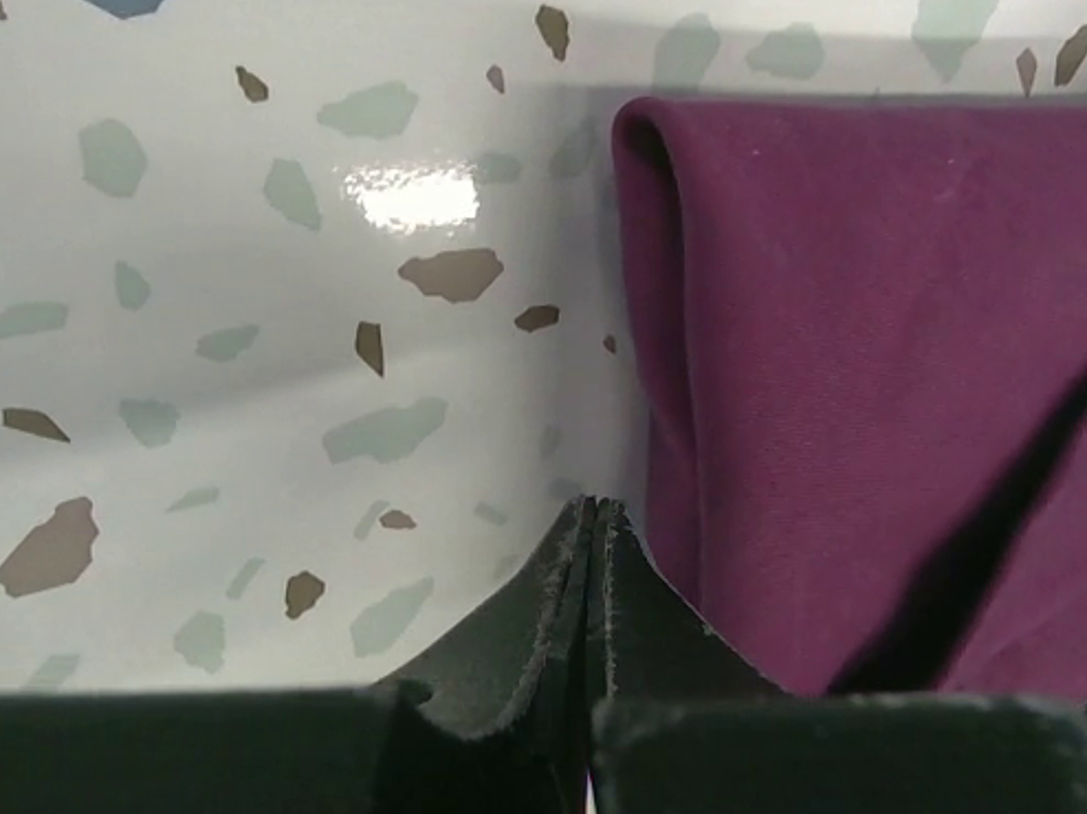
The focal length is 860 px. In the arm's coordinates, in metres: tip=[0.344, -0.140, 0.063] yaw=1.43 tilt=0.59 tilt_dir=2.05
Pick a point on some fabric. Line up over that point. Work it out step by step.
Fabric: pixel (989, 370)
Going straight down, the gripper lands at: (492, 374)
Gap right in the image ~ 0.083 m
Gap up in the image ~ 0.010 m
Image right, in the arm's axes = (cos(yaw), sin(yaw)) = (cos(1.43), sin(1.43)) = (0.140, 0.990)
Image up, in the arm's axes = (-sin(yaw), cos(yaw)) = (-0.990, 0.140)
Move = gap right * image right + gap up * image up = 0.083 * (0.140, 0.990) + 0.010 * (-0.990, 0.140) = (0.002, 0.084) m
New position = tip + move = (0.344, -0.140) + (0.002, 0.084) = (0.346, -0.056) m
Length of the move = sqrt(0.002**2 + 0.084**2) = 0.084 m
Lined up before moving (within 0.02 m)? 0.084 >= 0.02, so no
